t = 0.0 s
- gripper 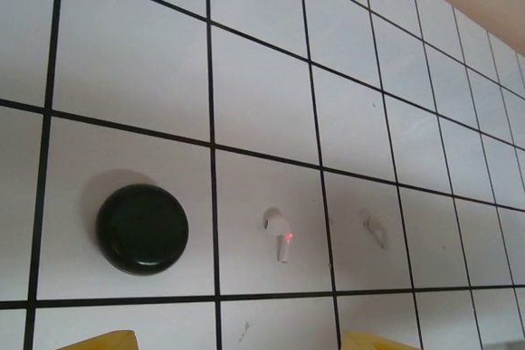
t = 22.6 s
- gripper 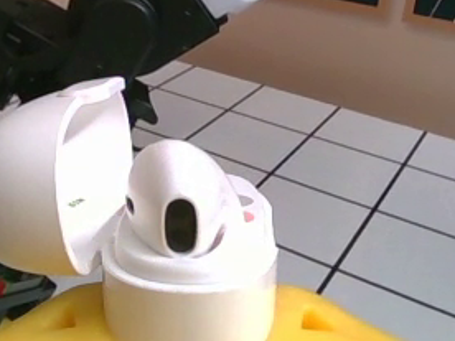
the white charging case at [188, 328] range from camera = 7.0 centimetres.
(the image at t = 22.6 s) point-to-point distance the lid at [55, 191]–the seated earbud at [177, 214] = 1.4 centimetres.
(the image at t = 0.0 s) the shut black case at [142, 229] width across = 4.8 centimetres.
